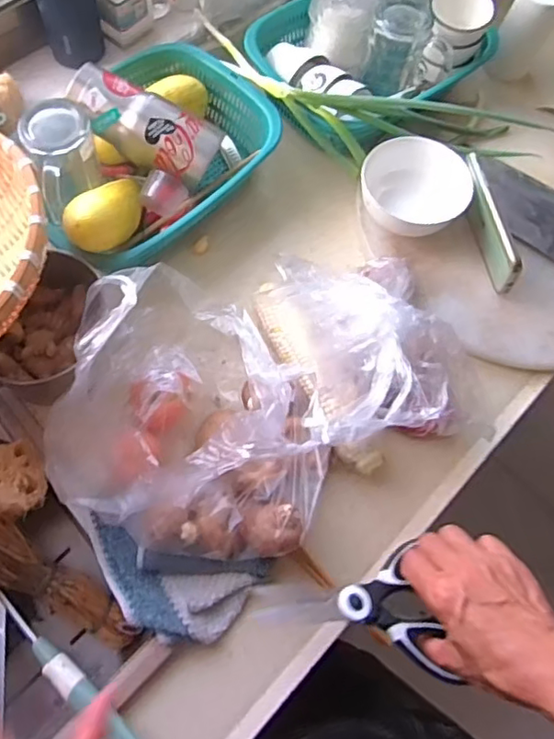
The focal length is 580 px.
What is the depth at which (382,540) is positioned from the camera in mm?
616

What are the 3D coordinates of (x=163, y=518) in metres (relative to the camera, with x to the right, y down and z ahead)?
(-0.101, 0.123, 0.522)

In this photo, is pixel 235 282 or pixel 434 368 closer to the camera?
pixel 434 368

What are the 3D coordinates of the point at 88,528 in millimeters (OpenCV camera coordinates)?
(-182, 144, 567)

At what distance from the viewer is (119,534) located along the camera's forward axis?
1.881ft

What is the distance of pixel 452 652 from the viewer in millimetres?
494

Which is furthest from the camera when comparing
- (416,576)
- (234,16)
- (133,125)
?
(234,16)

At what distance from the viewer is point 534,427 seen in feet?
4.916

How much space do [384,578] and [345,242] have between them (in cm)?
37.5

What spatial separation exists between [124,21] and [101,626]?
0.688m

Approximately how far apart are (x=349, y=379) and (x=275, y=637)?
241 mm

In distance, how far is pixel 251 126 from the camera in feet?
2.280

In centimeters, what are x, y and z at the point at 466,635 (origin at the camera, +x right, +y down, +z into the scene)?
(12.7, 17.8, 46.4)

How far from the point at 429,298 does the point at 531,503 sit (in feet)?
3.257

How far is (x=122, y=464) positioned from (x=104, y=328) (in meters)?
0.158

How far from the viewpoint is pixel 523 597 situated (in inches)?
18.73

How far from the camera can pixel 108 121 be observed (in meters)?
0.589

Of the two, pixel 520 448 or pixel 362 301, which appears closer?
pixel 362 301

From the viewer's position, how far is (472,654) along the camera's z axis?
46.2 centimetres

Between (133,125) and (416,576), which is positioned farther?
(133,125)

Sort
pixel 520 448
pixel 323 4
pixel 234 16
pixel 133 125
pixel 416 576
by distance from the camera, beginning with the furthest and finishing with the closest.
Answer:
pixel 520 448, pixel 234 16, pixel 323 4, pixel 133 125, pixel 416 576

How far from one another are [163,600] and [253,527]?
4.08 inches

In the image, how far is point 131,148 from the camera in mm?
609
